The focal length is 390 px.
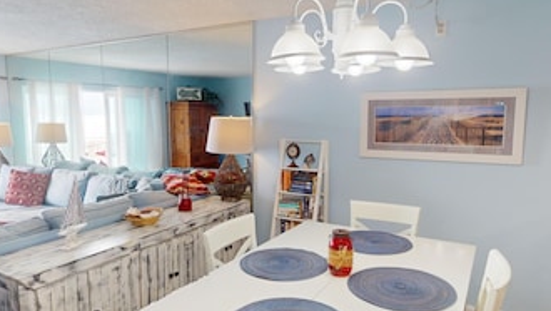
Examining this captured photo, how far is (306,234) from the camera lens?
2.21 meters

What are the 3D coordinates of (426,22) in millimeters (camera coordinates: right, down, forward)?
(1020, -895, 2692)

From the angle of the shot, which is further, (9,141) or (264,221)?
(9,141)

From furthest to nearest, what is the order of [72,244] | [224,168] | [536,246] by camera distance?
[224,168], [536,246], [72,244]

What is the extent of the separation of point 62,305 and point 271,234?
1.77 metres

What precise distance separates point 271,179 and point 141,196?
1.08 meters

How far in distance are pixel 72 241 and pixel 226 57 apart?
2.10 metres

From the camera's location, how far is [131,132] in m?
4.23

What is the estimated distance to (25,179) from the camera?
442 centimetres

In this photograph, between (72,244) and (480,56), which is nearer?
(72,244)

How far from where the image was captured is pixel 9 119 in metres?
5.22

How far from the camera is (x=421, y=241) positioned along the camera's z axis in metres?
2.10

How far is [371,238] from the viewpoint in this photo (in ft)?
6.97

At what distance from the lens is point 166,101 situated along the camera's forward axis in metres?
3.89

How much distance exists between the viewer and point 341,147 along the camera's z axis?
3084 mm

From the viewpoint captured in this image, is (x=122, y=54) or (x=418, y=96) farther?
(x=122, y=54)

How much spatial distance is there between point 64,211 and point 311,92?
195 cm

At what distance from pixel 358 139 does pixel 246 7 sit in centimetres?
129

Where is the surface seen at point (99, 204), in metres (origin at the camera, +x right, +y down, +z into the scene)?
(-1.18, 0.33, 2.62)

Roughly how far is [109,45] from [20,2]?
1379 millimetres

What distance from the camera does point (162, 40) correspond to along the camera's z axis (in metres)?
3.78

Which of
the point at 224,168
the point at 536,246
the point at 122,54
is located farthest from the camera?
the point at 122,54

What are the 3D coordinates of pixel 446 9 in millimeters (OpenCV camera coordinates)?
(1130, -964, 2635)
